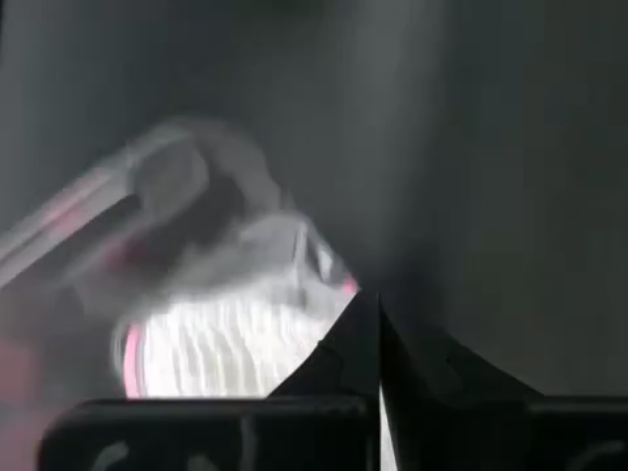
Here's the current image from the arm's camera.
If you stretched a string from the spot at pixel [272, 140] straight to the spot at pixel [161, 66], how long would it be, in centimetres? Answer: 8.5 centimetres
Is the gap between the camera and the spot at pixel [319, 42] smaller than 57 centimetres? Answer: yes
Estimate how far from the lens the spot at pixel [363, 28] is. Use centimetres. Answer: 23.3 centimetres
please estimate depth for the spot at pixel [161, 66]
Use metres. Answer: 0.259 metres
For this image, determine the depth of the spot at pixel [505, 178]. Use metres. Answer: 0.213 metres
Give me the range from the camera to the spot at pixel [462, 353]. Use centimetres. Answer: 7.0 centimetres
